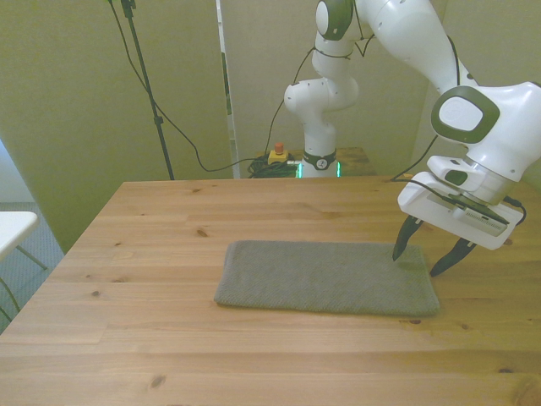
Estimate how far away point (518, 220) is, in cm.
56.2
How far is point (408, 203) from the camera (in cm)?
57.0
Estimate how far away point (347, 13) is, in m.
0.726
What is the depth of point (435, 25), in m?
0.623
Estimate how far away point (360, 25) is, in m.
0.759
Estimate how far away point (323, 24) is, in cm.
76.9
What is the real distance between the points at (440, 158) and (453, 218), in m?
0.106
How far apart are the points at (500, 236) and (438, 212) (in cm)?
11.8
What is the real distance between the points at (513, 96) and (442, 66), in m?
0.206
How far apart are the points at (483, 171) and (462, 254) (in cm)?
16.9
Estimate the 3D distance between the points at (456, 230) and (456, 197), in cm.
6.4
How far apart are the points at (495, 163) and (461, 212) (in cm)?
9.8
